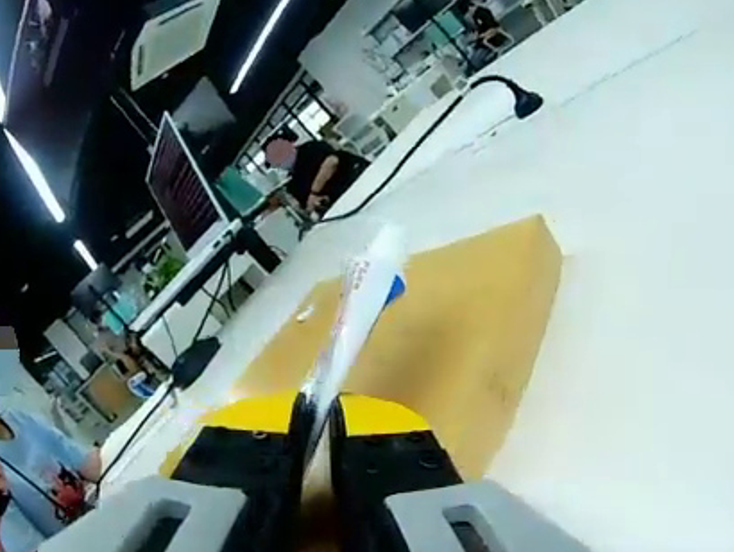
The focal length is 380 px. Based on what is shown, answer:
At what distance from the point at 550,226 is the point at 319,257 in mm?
392

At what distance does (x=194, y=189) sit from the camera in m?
0.62

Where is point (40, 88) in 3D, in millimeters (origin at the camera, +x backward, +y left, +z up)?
(-533, 735, 401)

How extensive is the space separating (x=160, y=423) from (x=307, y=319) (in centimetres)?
31.2

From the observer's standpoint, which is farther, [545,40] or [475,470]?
[545,40]

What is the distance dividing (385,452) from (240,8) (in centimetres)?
436.4

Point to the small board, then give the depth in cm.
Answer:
(468, 330), 14.4 cm

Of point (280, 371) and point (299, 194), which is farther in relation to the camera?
point (299, 194)

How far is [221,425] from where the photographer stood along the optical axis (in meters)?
0.09

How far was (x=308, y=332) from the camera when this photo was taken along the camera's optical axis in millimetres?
263

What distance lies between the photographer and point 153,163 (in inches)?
28.54

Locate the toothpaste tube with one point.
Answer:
[349,303]

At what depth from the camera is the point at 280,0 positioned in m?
3.41

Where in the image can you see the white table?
[700, 241]

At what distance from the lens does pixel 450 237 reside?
0.29m

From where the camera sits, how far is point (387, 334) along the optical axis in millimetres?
187

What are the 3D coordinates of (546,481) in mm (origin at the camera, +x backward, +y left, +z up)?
(-99, -59, -67)

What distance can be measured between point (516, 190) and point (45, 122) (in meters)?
0.97

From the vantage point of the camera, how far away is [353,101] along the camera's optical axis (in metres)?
5.28

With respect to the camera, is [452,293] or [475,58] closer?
[452,293]
